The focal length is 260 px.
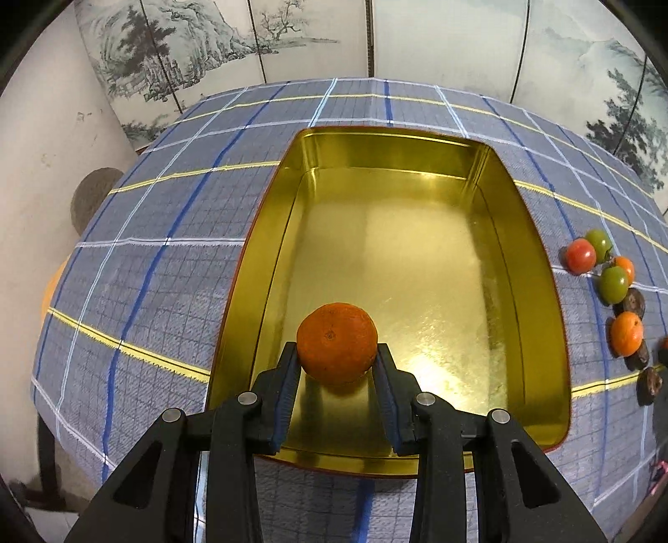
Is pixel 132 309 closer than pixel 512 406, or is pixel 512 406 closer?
pixel 512 406

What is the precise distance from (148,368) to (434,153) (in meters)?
0.299

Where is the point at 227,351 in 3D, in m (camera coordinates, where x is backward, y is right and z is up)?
(-0.112, -0.051, -0.033)

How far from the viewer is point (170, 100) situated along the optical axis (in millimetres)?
836

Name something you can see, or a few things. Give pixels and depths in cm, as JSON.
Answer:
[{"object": "gold-lined toffee tin", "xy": [417, 158], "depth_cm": 20.7}, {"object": "orange tangerine", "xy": [337, 343], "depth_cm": 10.6}]

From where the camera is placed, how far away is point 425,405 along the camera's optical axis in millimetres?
71

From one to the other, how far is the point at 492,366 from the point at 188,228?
0.905 ft

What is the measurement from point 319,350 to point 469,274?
0.415ft

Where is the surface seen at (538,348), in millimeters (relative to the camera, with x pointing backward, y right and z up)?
(-114, 123, -40)

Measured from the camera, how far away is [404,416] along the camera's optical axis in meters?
0.071

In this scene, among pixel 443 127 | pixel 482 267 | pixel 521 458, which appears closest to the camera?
pixel 521 458

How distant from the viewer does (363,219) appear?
0.197m

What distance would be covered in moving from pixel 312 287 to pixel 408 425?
0.118m

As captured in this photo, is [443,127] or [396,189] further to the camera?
[443,127]

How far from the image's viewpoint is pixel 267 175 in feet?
0.791

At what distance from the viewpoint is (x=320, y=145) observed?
20.6 cm

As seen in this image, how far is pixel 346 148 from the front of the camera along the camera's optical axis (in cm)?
20.7

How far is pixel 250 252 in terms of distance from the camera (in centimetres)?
13.5
